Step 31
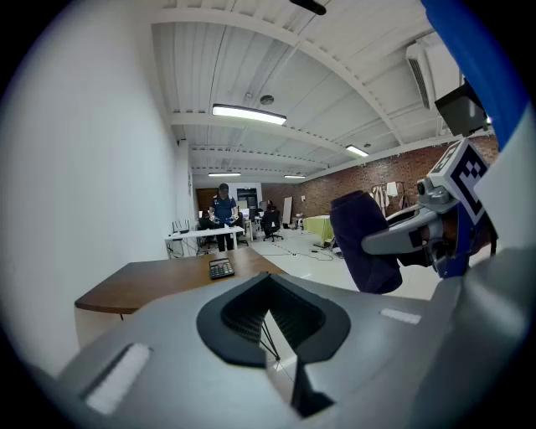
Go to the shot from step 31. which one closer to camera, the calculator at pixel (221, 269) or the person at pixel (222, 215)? the calculator
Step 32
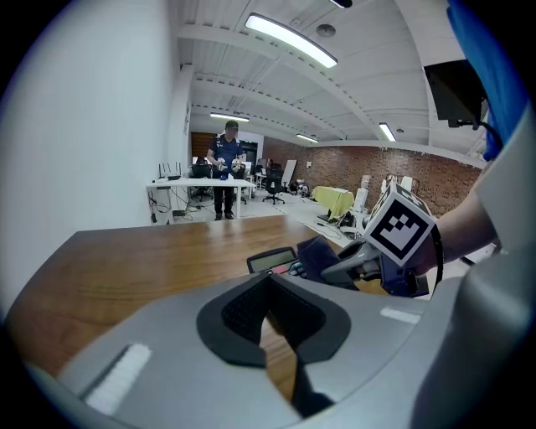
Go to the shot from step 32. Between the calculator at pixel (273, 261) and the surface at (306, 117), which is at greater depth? the surface at (306, 117)
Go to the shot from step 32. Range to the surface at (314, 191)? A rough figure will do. approximately 2.9 metres
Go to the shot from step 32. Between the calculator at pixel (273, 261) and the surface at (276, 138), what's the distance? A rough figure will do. approximately 5.7 metres
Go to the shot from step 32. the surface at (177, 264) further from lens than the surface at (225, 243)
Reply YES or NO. NO
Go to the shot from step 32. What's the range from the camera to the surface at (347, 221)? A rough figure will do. approximately 2.4 metres
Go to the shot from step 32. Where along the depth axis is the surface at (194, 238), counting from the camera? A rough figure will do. approximately 0.4 metres
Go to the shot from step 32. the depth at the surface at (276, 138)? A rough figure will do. approximately 4.9 metres
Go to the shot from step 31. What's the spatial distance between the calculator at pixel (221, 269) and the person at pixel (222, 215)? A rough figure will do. approximately 1.9 metres
